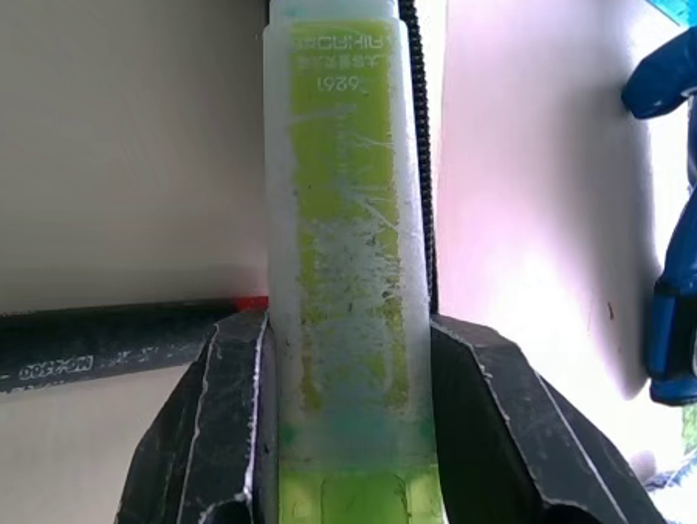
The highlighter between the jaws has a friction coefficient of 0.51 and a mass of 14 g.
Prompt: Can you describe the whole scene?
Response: A scuffed highlighter with a lime-green label stands out in the middle, between two dark, angular gripper jaws. A black cylinder with white lettering and a bit of red at its end lies to the left, and part of a glossy blue object shows at the right edge. The background is pale, with a bright pinkish glare on the right side.

Prompt: distance between the lime-green highlighter at (344,203) and the point at (519,422), in centimeters?
Response: 3.9 centimetres.

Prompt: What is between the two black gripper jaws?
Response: A lime-green highlighter

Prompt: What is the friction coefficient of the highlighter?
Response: 0.51

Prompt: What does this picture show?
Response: A worn lime-green highlighter sits between two black gripper jaws, with a black pen-like object to the left and a blue object to the right.

